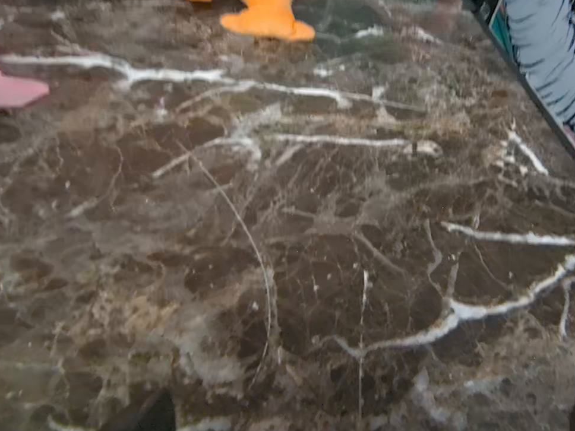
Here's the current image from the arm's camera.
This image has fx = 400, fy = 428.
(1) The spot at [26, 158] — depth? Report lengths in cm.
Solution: Approximately 23.0cm
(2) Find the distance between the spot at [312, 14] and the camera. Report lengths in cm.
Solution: Approximately 32.1cm
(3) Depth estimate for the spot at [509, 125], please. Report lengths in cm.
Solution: Approximately 25.6cm
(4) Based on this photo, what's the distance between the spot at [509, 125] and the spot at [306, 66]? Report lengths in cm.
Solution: Approximately 15.1cm
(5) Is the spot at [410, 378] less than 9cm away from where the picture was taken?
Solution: No
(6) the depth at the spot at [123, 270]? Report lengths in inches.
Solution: Approximately 7.7in
